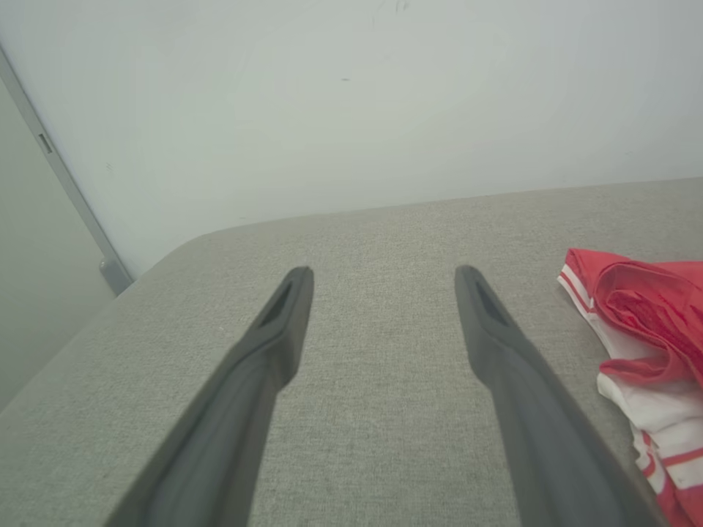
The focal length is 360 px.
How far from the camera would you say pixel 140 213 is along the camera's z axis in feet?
2.732

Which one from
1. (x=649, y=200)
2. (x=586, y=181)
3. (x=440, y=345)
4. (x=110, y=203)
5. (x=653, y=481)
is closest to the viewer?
(x=653, y=481)

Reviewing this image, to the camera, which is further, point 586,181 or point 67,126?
point 67,126

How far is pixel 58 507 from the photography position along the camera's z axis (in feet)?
0.767

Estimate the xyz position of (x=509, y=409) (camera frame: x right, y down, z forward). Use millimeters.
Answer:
(31, 29, 68)

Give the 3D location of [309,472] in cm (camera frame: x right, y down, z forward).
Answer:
(-2.3, 11.9, 21.0)

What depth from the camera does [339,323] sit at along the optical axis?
0.986 feet

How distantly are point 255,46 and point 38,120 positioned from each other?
0.479m

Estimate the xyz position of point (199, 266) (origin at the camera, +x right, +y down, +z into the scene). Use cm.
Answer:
(-18.4, 0.2, 46.4)

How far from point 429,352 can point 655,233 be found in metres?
0.256

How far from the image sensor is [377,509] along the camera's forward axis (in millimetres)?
187

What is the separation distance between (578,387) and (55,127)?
966 millimetres

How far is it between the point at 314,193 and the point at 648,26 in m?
0.631

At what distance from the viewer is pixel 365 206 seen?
72.2 cm

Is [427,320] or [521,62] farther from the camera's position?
[521,62]

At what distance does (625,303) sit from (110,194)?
0.936 metres

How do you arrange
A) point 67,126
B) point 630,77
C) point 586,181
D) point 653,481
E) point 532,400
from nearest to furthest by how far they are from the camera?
point 532,400, point 653,481, point 630,77, point 586,181, point 67,126

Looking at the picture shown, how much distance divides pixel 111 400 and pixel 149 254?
676 millimetres

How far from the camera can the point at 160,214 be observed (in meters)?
0.826

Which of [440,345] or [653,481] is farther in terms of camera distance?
[440,345]

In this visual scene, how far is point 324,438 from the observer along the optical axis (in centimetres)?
22.3

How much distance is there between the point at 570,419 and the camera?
0.057m

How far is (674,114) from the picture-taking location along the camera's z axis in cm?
52.8
